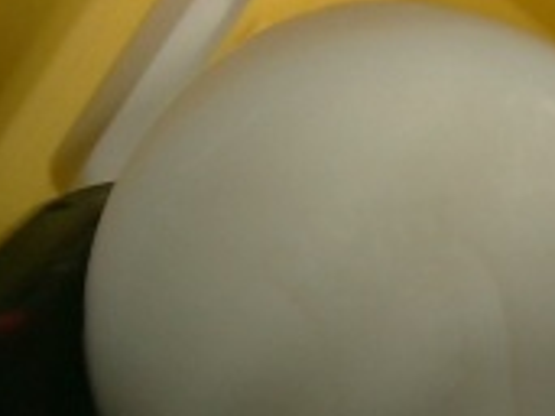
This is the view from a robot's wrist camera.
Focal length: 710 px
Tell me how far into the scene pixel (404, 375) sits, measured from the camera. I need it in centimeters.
6.8cm
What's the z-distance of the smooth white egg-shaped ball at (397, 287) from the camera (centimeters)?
6.8cm
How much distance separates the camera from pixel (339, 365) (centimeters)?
6.9cm
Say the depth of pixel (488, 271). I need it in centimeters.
6.7cm
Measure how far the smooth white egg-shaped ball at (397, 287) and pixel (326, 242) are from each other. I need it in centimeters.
0.8cm
